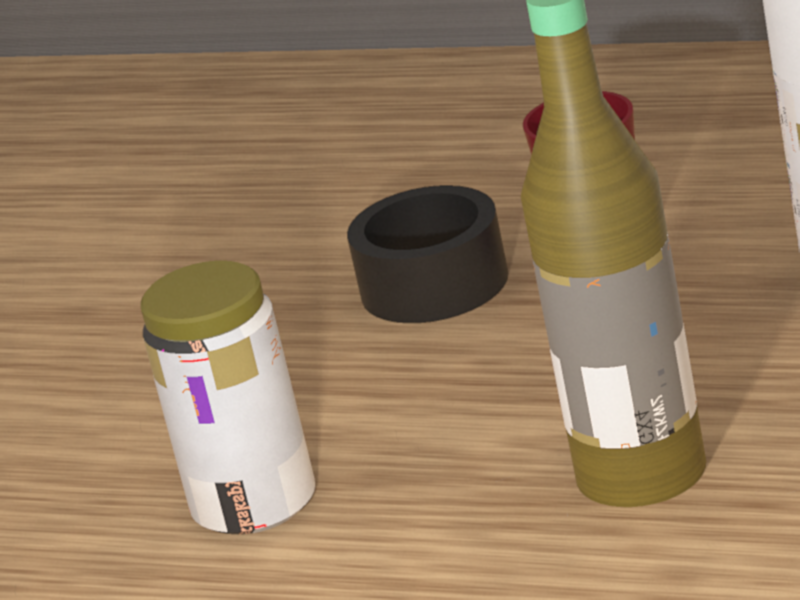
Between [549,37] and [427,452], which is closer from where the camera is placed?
[549,37]

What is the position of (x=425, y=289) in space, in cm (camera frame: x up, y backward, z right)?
(0.7, -189.7, 1.6)

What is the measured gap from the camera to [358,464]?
5.819 ft

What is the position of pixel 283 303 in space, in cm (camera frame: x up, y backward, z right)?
(-0.2, -197.0, -7.7)

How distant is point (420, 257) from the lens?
1886 millimetres

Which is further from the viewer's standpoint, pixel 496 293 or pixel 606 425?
pixel 496 293

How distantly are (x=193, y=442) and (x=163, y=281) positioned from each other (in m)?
0.094

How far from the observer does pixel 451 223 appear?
6.458 feet

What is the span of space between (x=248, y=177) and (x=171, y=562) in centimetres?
49.4

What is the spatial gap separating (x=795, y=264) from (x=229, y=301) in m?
0.409

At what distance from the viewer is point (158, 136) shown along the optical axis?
7.356ft

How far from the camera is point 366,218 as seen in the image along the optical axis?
6.391ft

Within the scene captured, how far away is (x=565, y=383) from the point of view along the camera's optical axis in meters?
1.657

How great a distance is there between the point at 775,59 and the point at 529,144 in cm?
19.3

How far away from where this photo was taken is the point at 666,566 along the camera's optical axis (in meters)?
1.619

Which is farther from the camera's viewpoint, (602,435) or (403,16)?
(403,16)

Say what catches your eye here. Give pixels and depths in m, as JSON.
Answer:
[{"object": "bottle", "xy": [606, 282], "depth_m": 1.606}]

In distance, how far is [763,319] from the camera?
72.08 inches
